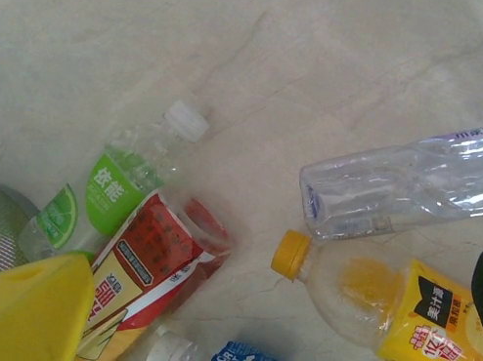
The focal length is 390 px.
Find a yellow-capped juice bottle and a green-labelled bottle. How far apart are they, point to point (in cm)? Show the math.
Yellow-capped juice bottle: pixel (389, 303), depth: about 21.8 cm
Green-labelled bottle: pixel (107, 196), depth: about 27.1 cm
Difference across the image: about 19.2 cm
Depth difference = 27.1 - 21.8 = 5.3 cm
Straight-line distance = sqrt(difference across the image^2 + depth difference^2) = sqrt(19.2^2 + 5.3^2) = 19.9 cm
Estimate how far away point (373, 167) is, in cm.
24.9
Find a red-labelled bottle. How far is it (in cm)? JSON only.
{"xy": [150, 267], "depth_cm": 24.4}
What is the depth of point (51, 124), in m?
0.360
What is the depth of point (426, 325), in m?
0.210
